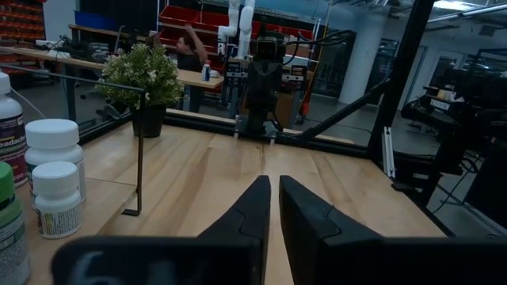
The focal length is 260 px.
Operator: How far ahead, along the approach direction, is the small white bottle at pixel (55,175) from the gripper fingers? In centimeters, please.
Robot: 10.8 cm more.
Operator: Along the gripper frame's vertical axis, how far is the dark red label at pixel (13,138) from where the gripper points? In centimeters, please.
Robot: The TCP, moving up or down in the gripper's own frame to center on the dark red label at pixel (13,138), needs to go 3.6 cm down.
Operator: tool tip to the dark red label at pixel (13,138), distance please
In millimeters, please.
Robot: My estimate: 333 mm.
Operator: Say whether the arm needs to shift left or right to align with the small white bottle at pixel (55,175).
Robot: Left, as far as I can tell.
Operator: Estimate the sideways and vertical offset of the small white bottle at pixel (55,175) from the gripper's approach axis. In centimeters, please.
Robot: Move 18.9 cm to the left and 4.8 cm down.
